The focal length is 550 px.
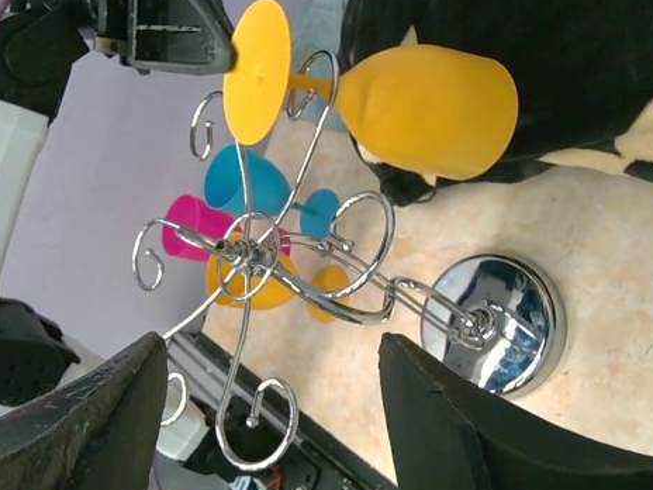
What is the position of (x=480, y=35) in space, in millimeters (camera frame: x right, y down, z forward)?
(118, -161, 439)

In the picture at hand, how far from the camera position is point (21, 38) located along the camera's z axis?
1.198 ft

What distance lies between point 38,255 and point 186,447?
1.211 feet

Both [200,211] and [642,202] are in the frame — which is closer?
[642,202]

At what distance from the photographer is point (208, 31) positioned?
1.049 feet

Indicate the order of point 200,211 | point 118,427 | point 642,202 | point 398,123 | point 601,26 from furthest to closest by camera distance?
point 200,211 > point 642,202 > point 601,26 > point 398,123 > point 118,427

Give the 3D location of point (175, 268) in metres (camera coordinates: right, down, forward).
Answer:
(-0.254, 0.039, 0.908)

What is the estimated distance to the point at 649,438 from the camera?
0.449 m

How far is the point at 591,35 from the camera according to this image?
37.6cm

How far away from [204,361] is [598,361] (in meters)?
0.585

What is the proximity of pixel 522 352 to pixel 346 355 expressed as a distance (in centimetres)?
22.8

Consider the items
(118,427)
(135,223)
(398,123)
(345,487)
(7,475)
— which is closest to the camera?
(7,475)

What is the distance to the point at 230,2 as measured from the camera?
846 mm

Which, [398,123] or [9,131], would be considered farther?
[9,131]

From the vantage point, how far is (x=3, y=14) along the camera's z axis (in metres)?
0.364

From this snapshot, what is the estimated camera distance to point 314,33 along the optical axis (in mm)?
792

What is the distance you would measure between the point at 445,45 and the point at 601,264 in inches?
9.33

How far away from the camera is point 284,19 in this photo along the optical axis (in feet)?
0.890

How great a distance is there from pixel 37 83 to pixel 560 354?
48.5 cm

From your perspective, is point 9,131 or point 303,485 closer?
point 9,131

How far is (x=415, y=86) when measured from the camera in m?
0.328

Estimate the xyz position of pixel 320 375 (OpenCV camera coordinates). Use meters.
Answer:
(-0.009, 0.167, 0.701)

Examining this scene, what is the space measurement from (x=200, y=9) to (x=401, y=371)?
273mm
